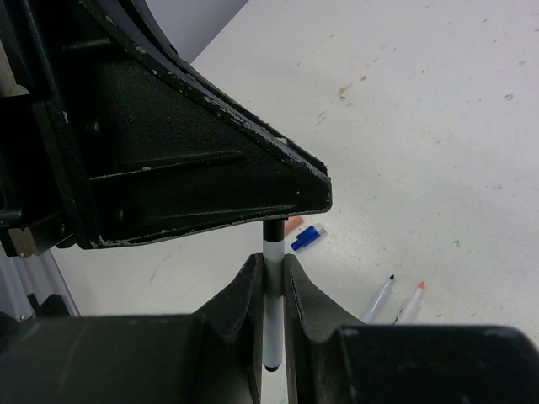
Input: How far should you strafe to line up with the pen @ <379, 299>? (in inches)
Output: Looks like 3.9 in right.
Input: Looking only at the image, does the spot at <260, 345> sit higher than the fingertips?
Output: No.
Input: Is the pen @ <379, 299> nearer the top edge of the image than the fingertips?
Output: No.
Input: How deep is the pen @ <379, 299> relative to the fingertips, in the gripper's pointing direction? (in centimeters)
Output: 5.1 cm in the pointing direction.
